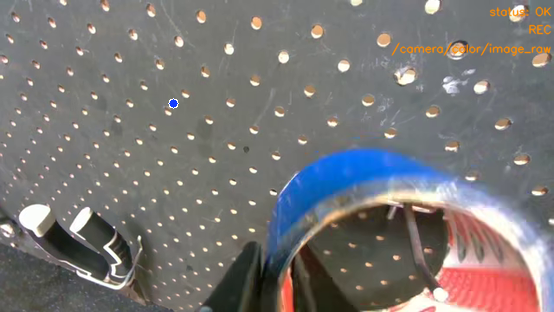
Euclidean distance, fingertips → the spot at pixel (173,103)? 4.5 inches
